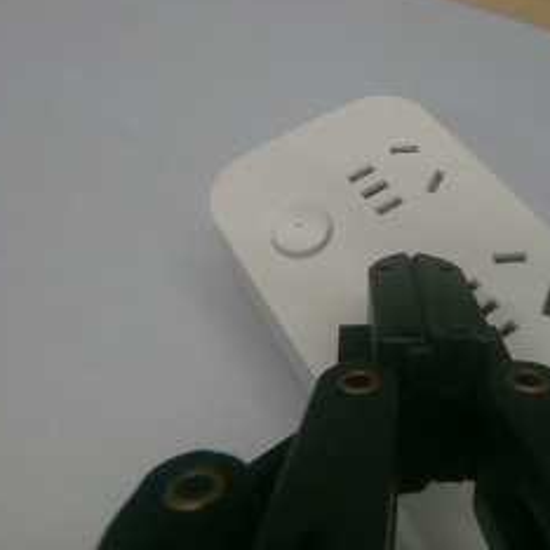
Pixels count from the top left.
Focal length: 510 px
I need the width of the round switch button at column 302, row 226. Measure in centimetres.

Probably around 1.4 cm.

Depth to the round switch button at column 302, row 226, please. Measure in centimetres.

It's roughly 12.3 cm from the lens.

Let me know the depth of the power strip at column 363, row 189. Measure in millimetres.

Its depth is about 131 mm.

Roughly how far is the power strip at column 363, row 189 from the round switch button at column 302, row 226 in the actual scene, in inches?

My estimate is 0.8 in.

